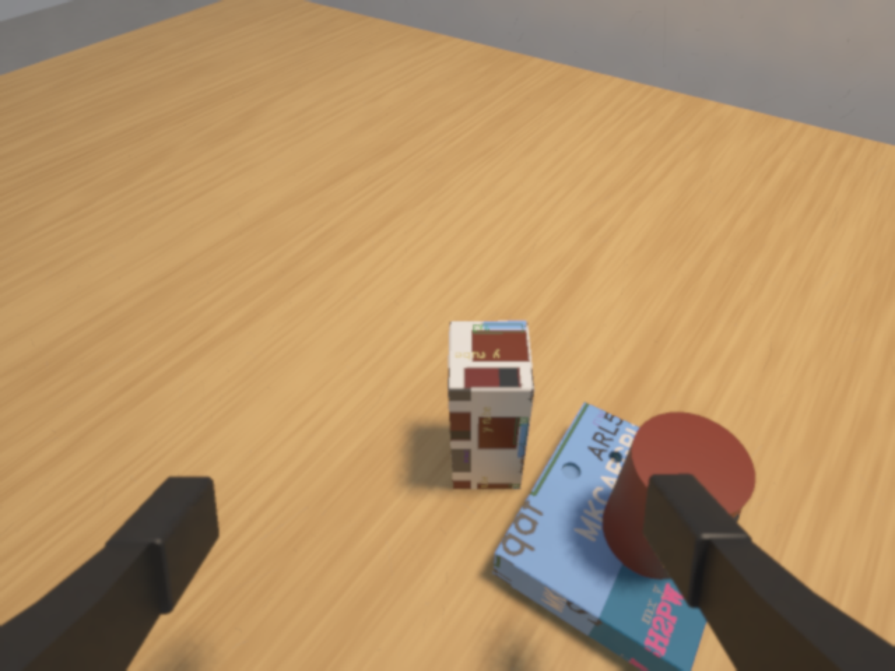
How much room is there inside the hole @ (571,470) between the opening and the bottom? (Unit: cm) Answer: 0.3
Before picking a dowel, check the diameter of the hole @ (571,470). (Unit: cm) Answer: 0.8
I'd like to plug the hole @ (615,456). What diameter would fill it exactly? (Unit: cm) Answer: 0.6
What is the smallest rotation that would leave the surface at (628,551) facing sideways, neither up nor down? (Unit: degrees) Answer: 0
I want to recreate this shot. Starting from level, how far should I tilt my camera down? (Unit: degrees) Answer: 48
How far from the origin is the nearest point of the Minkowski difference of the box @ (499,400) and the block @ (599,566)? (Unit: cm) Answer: 0.8
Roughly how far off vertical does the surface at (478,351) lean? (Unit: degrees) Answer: 90
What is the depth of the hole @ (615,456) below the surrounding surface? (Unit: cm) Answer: 0.7
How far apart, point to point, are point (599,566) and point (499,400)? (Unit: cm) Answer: 7.4
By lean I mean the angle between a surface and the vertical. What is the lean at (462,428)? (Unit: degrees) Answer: 0
